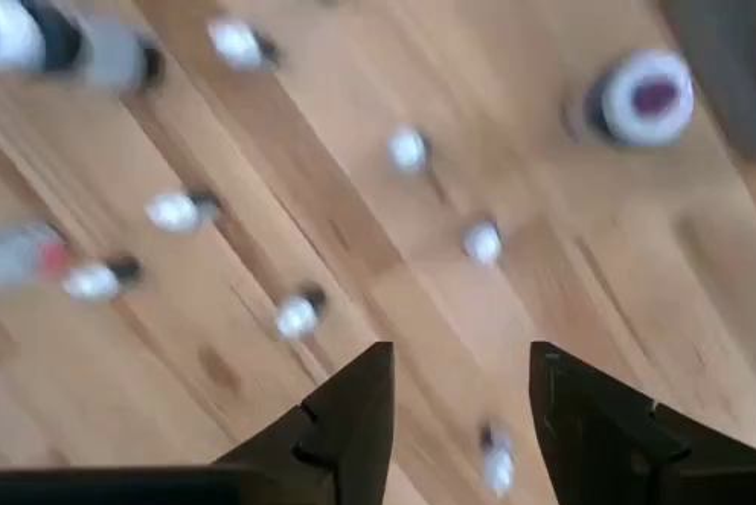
**If a laser dot intended for the tiny white-capped bottle at 179,211 fell on the white cap at 480,241, would the dot be off to the left or right of where it should be?**
right

**With 12 o'clock as straight ahead, which is closer to the direction of the small bottle at 0,260 for a viewer at the camera looking where it looks: 3 o'clock or 9 o'clock?**
9 o'clock

**Would sliding the tiny white-capped bottle at 179,211 leftward in the image start closing the horizontal gap to the small bottle at 0,260?**
yes

